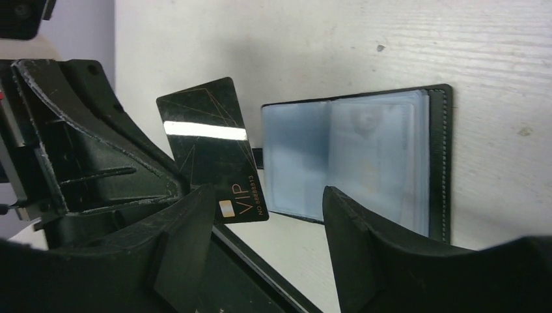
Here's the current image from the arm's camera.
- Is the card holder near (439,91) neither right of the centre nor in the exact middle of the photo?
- No.
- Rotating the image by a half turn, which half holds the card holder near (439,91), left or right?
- Left.
